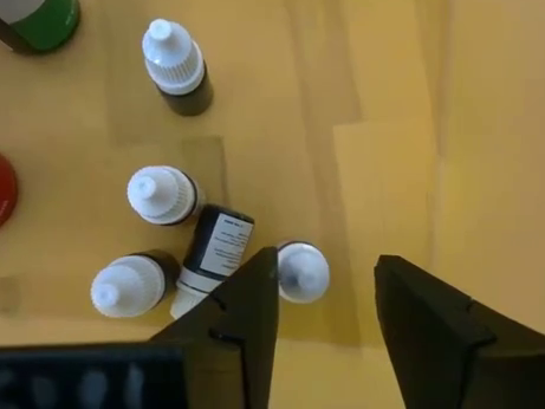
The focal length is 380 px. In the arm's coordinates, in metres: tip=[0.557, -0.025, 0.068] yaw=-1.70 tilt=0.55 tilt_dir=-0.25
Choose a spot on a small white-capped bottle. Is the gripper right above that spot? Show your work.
Small white-capped bottle: at (166, 195)
Where the gripper would land: (330, 266)
Error right in the image ≈ -0.047 m
Error up in the image ≈ 0.019 m
Image right, in the arm's axes = (cos(yaw), sin(yaw)) = (cos(-1.70), sin(-1.70)) = (-0.129, -0.992)
Image up, in the arm's axes = (-sin(yaw), cos(yaw)) = (0.992, -0.129)
Move = error right × image right + error up × image up = -0.047 × (-0.129, -0.992) + 0.019 × (0.992, -0.129) = (0.025, 0.044) m
Goal = tip + move = (0.557, -0.025) + (0.025, 0.044) = (0.582, 0.019) m
Length of the move = √(0.025² + 0.044²) = 0.051 m
Lined up (within 0.02 m)? 0.051 ≥ 0.02, so no
